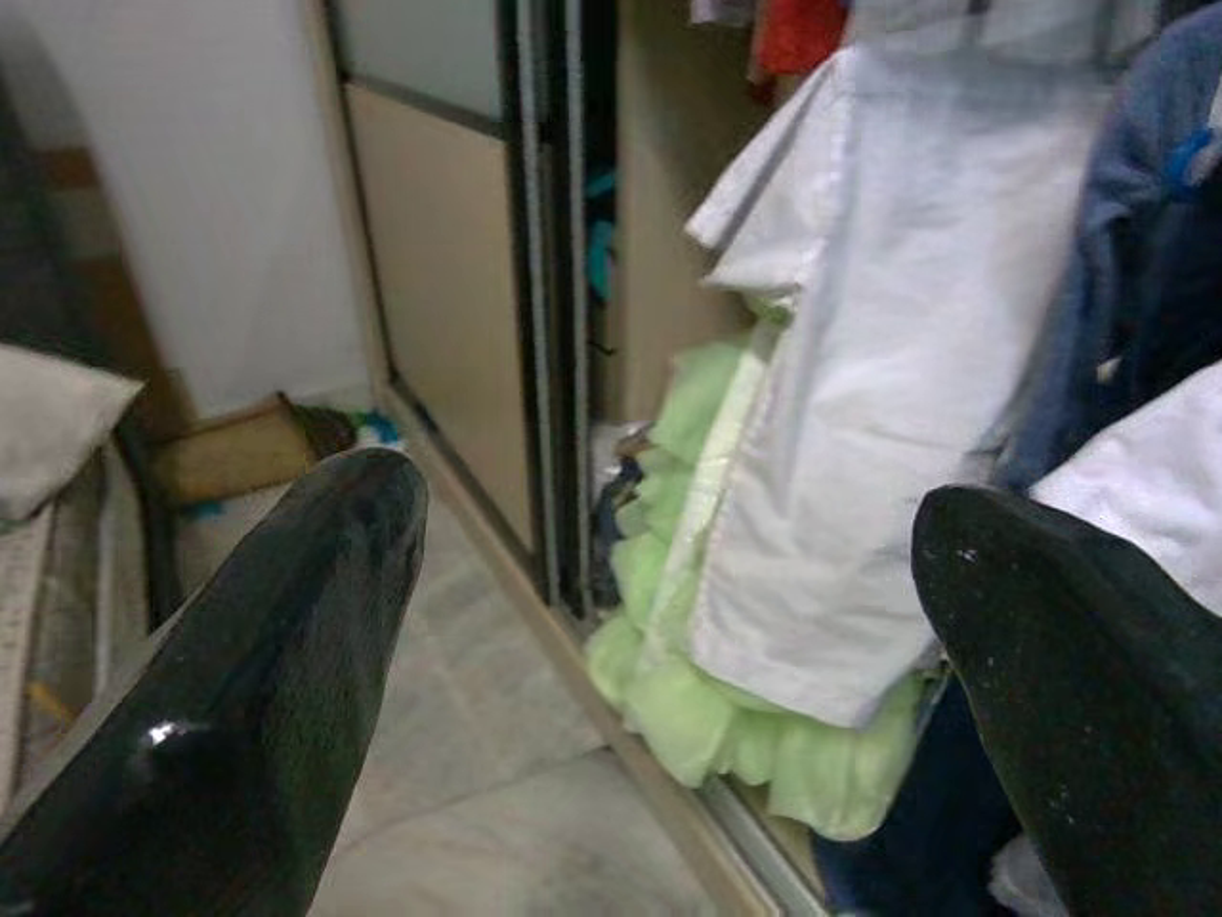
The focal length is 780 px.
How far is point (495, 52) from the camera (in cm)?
82.5
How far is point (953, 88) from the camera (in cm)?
52.4
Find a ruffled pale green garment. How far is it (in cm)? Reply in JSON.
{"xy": [833, 778], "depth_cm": 63.4}
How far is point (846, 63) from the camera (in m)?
0.519
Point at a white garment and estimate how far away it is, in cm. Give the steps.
Pixel: (902, 201)
Opposite edges: (726, 681), (941, 55)
Size in the image = √((941 - 726)² + (681 - 55)²) = 662 px
Physical size ≈ 47.6 cm
Depth = focal length · physical size / size in the image = 780 · 47.6 / 662 = 56.1 cm
